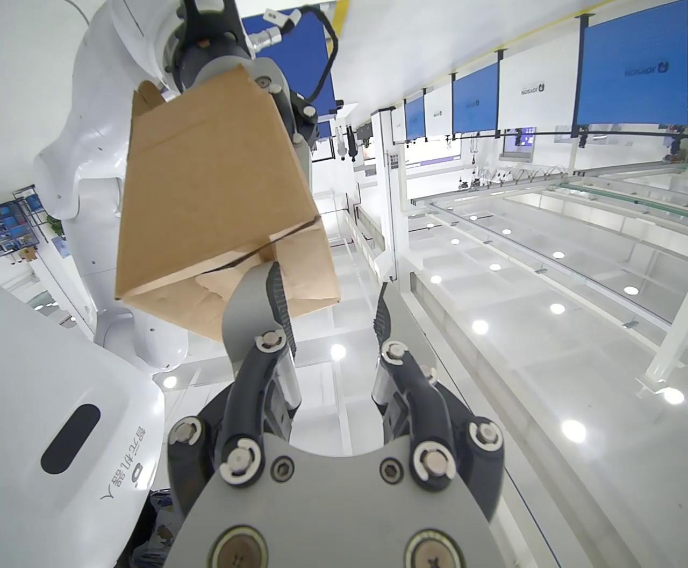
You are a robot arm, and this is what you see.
Q1. Which has the larger distance to the camera, the spot at (x=93, y=530) or the spot at (x=201, y=431)?
A1. The spot at (x=93, y=530)

Q2. How far is the spot at (x=522, y=185) from where the picture was taken?
A2. 619 cm

Q3. From the camera, how far is the spot at (x=124, y=370)?
A3. 30 cm

